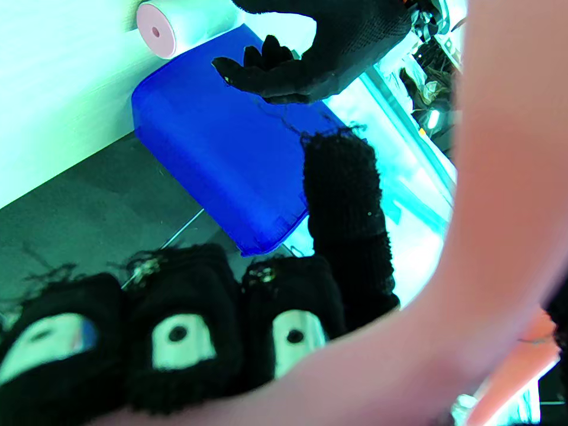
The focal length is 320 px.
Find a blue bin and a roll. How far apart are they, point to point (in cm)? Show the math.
Blue bin: at (219, 136), depth ≈ 39.6 cm
Roll: at (177, 22), depth ≈ 26.3 cm
Difference in the image plane ≈ 6.1 cm
Depth difference = 39.6 − 26.3 = 13.3 cm
Total distance = √(difference in the image plane² + depth difference²) = √(6.1² + 13.3²) = 14.6 cm
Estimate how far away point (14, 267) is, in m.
0.39
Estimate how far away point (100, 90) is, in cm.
31.7
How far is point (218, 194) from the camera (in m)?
0.42
